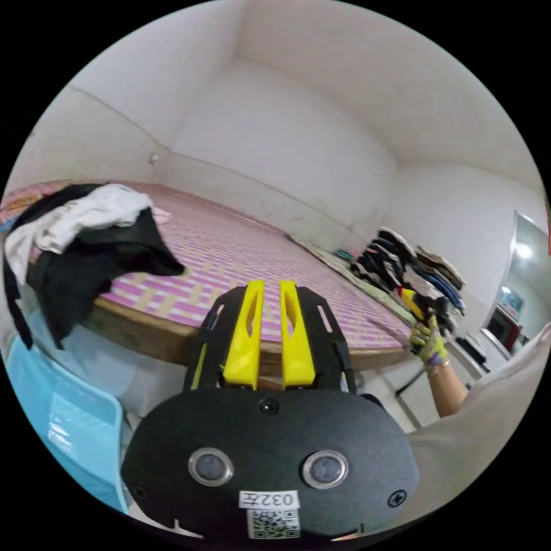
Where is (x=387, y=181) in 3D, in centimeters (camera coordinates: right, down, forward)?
(204.9, -188.3, 228.6)

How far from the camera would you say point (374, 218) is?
102.24 inches

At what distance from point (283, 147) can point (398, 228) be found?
7.465ft

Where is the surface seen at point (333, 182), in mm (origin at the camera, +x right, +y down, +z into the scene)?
(853, -1545, 2159)

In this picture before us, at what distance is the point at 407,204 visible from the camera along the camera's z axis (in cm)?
211.7

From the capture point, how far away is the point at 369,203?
243.4cm

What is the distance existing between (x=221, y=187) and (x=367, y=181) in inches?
94.12

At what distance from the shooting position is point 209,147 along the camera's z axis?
159.0 cm

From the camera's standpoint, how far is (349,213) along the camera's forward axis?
2.458 metres

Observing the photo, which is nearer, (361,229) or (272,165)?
(272,165)

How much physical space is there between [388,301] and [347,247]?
6.685 feet

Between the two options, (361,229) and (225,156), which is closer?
(225,156)

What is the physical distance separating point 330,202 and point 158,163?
2.565 metres

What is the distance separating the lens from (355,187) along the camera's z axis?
2.262 m

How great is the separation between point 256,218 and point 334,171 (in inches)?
56.66

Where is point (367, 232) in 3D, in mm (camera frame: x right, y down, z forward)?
(1674, -919, 2691)

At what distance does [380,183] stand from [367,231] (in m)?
0.964

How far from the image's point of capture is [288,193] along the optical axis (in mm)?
2148

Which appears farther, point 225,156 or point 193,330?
point 225,156

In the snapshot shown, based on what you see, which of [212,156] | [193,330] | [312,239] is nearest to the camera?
[193,330]

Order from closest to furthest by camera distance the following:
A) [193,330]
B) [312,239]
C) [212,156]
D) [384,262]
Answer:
[193,330]
[384,262]
[212,156]
[312,239]

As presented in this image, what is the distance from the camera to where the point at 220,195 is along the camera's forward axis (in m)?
1.975

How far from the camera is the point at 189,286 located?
273 millimetres
